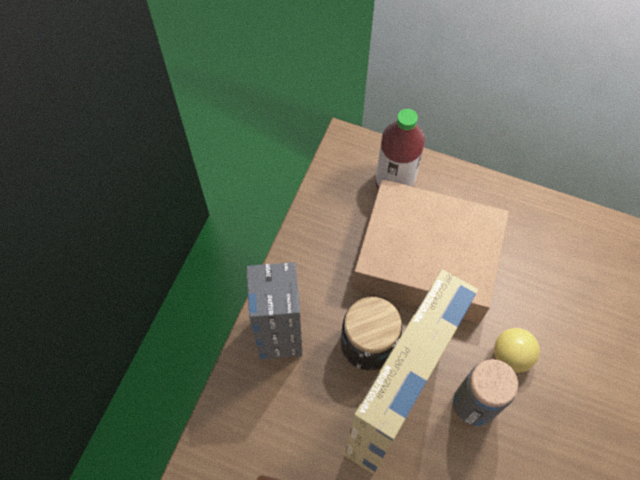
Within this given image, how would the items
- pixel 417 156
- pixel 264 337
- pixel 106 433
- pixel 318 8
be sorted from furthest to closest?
pixel 318 8 > pixel 106 433 > pixel 417 156 > pixel 264 337

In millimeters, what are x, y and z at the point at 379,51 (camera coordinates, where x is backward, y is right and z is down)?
(-1451, 126, -399)

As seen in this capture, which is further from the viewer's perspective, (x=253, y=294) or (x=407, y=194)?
(x=407, y=194)

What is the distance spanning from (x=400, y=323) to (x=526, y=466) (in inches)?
11.05

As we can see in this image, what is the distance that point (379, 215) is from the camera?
1105mm

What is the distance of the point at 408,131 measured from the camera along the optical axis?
1.06m

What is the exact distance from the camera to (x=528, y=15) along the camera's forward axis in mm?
1225

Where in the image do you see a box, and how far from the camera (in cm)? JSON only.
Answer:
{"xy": [275, 310], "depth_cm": 90.0}

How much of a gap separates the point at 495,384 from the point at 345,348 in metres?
0.23

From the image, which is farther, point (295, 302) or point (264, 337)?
point (264, 337)

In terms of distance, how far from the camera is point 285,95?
2.11 m

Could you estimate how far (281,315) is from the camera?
35.53 inches

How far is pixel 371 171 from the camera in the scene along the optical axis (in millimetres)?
1227

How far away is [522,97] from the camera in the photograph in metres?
1.41

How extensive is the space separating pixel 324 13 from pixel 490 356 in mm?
1522

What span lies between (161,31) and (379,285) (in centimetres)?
148.9

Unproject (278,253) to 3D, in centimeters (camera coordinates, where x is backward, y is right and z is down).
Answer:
(-115.5, -7.0, 2.3)

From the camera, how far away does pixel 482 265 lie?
106.7 centimetres
